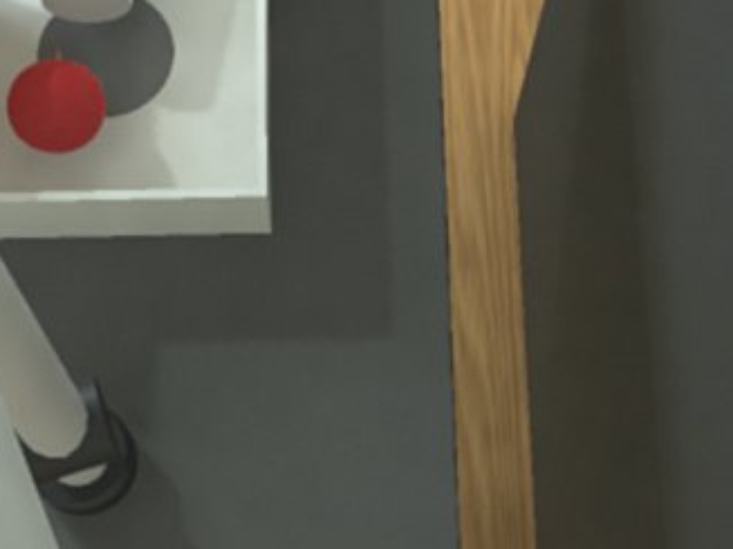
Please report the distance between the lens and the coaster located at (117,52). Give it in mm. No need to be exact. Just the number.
1150
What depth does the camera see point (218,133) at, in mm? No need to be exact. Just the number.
1137
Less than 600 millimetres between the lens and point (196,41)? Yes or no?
No.
